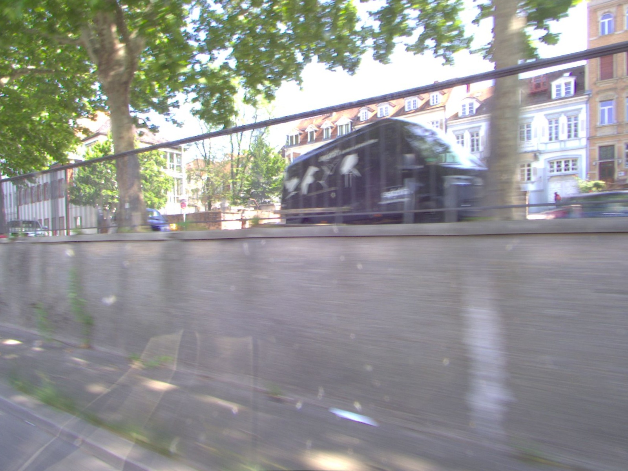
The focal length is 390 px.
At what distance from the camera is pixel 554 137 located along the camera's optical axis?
2497 mm

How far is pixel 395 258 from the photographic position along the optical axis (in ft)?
9.49

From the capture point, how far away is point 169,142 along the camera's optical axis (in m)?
4.38

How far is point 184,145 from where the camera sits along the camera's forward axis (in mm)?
4272

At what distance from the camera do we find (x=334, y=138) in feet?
11.0

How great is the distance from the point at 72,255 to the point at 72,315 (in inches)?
31.3

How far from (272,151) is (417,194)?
4.07 meters

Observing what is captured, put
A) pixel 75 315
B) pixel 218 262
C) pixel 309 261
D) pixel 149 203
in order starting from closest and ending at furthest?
pixel 309 261 → pixel 218 262 → pixel 149 203 → pixel 75 315

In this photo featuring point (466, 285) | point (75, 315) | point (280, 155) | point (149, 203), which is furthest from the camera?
point (75, 315)

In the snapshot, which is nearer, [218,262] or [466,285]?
[466,285]

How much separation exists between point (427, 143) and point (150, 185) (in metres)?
3.31

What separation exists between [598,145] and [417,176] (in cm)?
3597

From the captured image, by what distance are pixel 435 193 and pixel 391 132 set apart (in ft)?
12.9

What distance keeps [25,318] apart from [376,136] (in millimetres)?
6088

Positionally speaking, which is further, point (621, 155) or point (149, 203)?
point (621, 155)

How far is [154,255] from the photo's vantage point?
4327 mm

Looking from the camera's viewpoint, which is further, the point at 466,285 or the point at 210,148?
the point at 210,148

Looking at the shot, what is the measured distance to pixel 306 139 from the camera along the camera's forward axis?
3.44 metres

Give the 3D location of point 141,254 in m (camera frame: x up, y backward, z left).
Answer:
(-0.22, -4.45, 2.02)

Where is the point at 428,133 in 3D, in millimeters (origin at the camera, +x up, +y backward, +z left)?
(745, -2973, -866)

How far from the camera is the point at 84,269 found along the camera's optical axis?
16.6 ft

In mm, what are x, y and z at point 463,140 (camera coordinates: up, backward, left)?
(653, -2813, -1071)

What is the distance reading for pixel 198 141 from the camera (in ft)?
13.8
